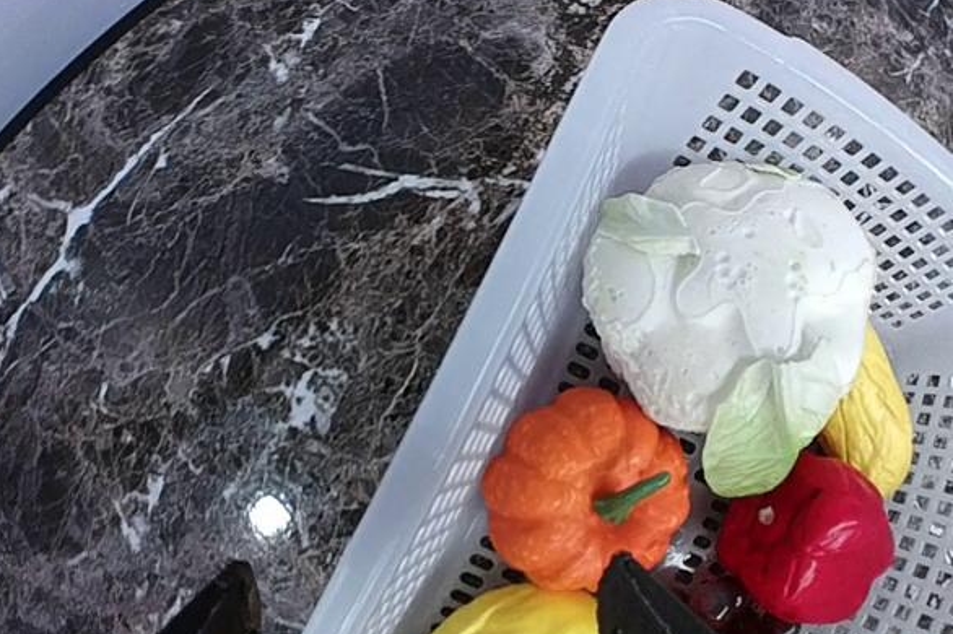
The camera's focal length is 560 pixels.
Query: Please report the distance between the lens and the red pepper at (x=807, y=543).
Result: Roughly 0.159 m from the viewpoint.
Query: Tell me the up/down offset of the red pepper at (x=807, y=543) relative to the end effector's line of sight in the wrist image.
Result: Moving 0.063 m down aligns it.
Query: The gripper needs to line up with the red pepper at (x=807, y=543); what side-to-side move does that take?
Result: My estimate is 0.143 m right.
